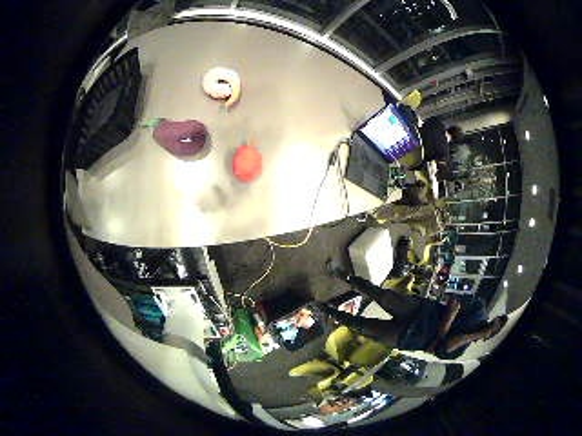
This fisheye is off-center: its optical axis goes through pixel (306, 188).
depth to the red toy at (246, 162): 0.312 metres.
the monitor at (388, 131) camera range: 0.600 metres.
distance camera to the white table at (293, 109): 0.467 metres.
distance camera to point (395, 93): 2.182 metres.
point (379, 122) range from camera: 0.566 metres.
depth to point (280, 60): 0.454 metres.
point (264, 244) z-depth: 0.983 metres.
